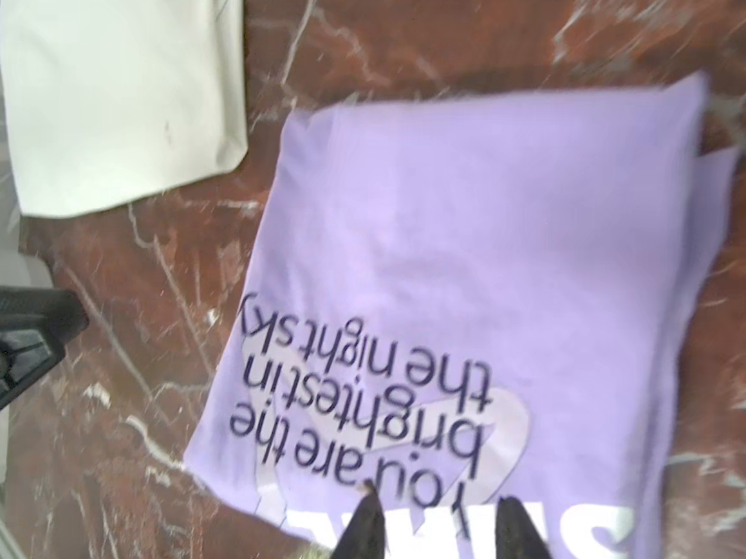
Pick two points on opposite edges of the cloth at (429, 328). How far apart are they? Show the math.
Real size: about 18.9 cm
Edges: (243, 296), (674, 371)
Apparent size = sqrt((674 - 243)^2 + (371 - 296)^2) = 437 px
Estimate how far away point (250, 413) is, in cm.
20.1
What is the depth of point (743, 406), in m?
0.146
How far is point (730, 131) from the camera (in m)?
0.147
